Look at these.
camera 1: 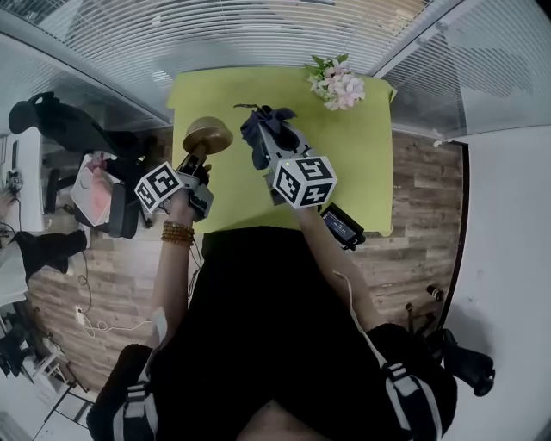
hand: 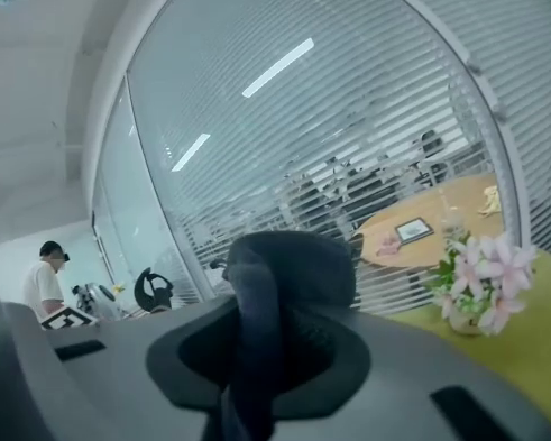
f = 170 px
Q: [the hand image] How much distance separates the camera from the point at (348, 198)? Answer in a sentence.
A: From the lens, the point at (348, 198) is about 36.5cm away.
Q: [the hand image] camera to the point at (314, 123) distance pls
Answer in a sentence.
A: The point at (314, 123) sits 34.5cm from the camera.
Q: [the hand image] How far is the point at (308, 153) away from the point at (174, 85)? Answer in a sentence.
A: Measured point to point, the point at (308, 153) and the point at (174, 85) are 61.4cm apart.
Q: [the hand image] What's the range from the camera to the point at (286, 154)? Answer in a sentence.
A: The camera's distance to the point at (286, 154) comes out to 39.4cm.
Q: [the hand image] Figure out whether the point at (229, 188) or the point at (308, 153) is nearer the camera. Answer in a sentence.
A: The point at (308, 153) and the point at (229, 188) differ in depth, and the closer of them is the point at (308, 153).
